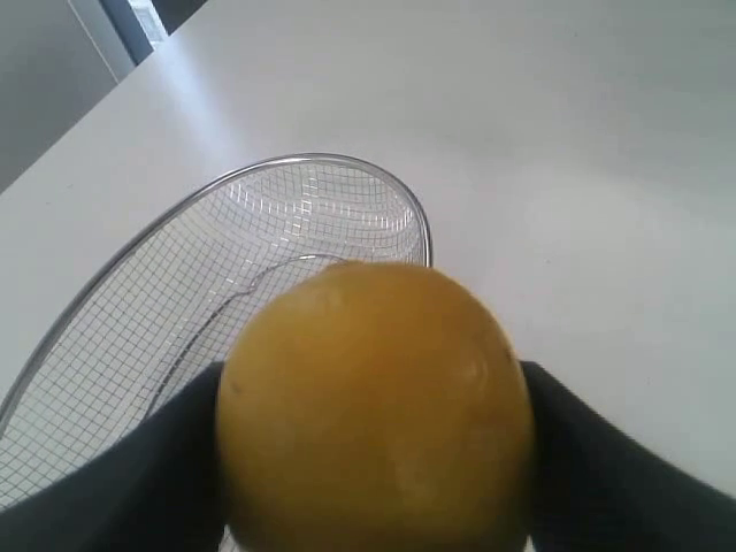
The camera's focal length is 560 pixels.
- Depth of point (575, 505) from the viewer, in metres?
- about 0.081 metres
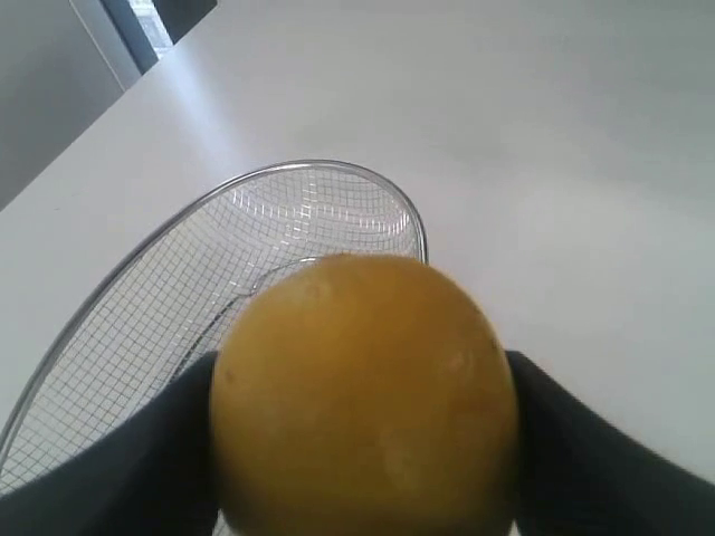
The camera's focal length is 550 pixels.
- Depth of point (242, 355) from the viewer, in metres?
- about 0.091 metres
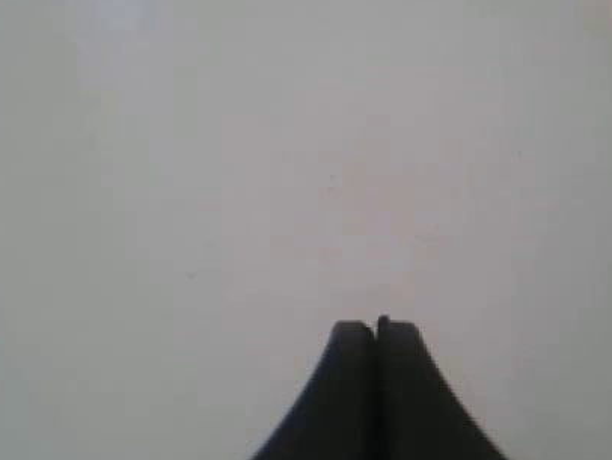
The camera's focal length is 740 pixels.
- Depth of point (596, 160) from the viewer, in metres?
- about 0.344 metres
